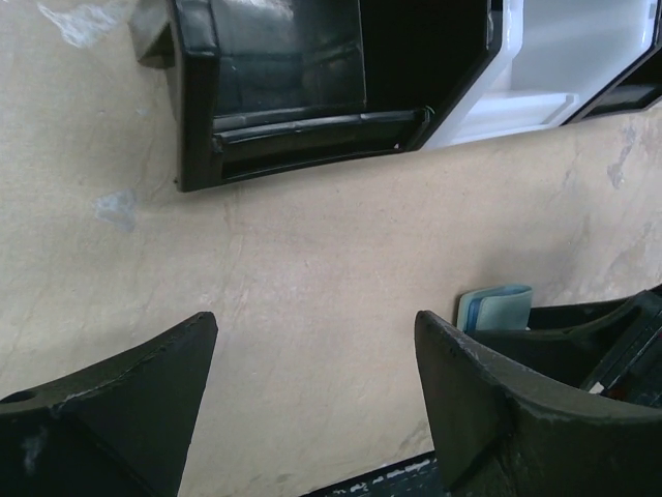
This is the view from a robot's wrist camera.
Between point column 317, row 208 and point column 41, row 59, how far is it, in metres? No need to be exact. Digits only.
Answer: 0.13
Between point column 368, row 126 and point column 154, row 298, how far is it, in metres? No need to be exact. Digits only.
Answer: 0.12
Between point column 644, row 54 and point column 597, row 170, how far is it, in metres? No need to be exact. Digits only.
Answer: 0.17
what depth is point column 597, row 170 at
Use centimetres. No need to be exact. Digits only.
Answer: 36
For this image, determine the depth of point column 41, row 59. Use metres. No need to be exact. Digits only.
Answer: 0.14
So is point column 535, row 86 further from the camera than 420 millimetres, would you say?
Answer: nope
